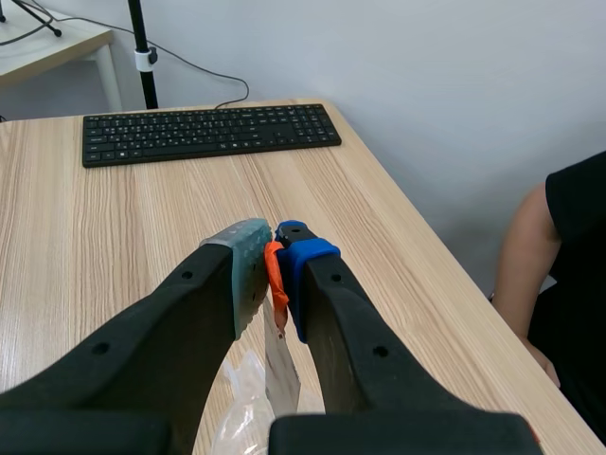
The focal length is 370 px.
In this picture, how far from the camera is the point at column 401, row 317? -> about 44.7 cm
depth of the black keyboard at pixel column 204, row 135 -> about 61.0 cm
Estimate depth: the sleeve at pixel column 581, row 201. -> about 53.4 cm
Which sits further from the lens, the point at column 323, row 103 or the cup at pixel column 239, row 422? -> the point at column 323, row 103
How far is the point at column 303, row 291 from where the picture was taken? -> about 10.4 cm
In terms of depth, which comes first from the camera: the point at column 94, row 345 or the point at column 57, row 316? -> the point at column 94, row 345
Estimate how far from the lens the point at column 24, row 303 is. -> about 38.9 cm
